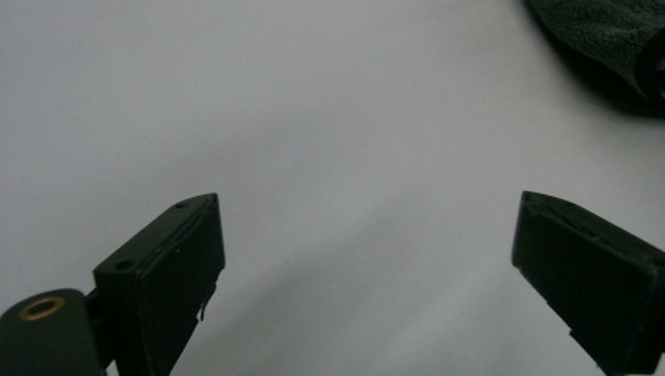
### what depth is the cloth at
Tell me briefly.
216mm, roughly.

